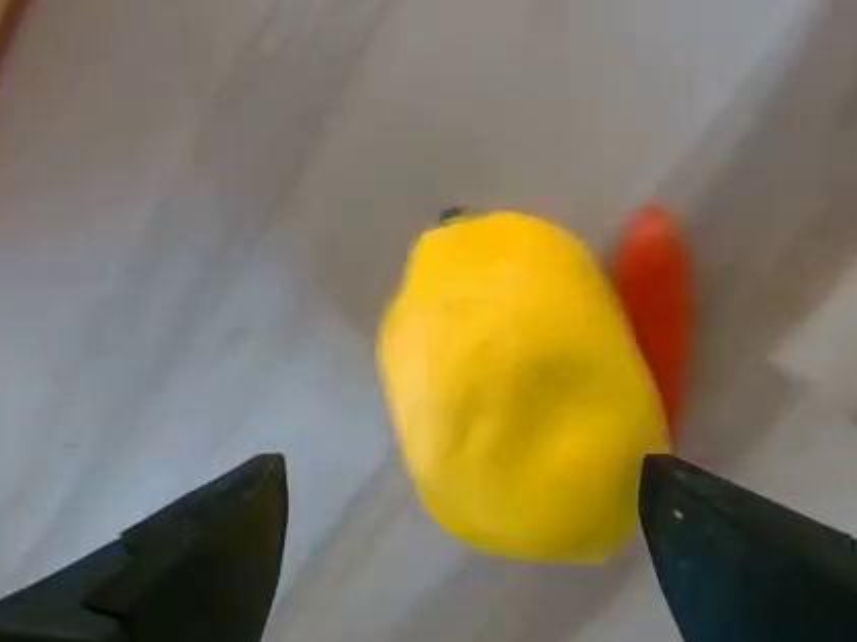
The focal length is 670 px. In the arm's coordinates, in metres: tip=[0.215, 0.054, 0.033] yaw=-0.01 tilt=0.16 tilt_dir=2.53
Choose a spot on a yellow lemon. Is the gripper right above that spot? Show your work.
Yellow lemon: pixel (520, 389)
Where the gripper would land: (472, 487)
Gap right in the image: about 0.008 m
Gap up in the image: about 0.017 m
Image right, in the arm's axes = (cos(yaw), sin(yaw)) = (cos(-0.01), sin(-0.01)) = (1.000, -0.010)
Image up, in the arm's axes = (-sin(yaw), cos(yaw)) = (0.010, 1.000)
Move = gap right * image right + gap up * image up = 0.008 * (1.000, -0.010) + 0.017 * (0.010, 1.000) = (0.008, 0.017) m
Target = tip + move = (0.215, 0.054) + (0.008, 0.017) = (0.223, 0.071) m
Length of the move = sqrt(0.008^2 + 0.017^2) = 0.019 m
Lined up (within 0.02 m)? 0.019 < 0.02, so yes
